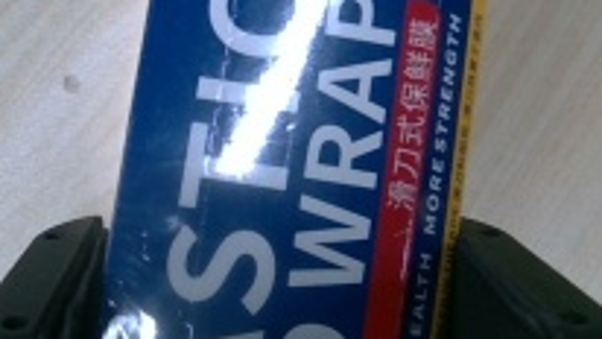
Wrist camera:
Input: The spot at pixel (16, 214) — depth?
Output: Approx. 123 mm
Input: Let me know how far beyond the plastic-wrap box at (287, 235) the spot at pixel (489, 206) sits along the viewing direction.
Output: Approx. 77 mm
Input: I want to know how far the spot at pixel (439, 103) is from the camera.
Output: Approx. 84 mm
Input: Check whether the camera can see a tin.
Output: Nope
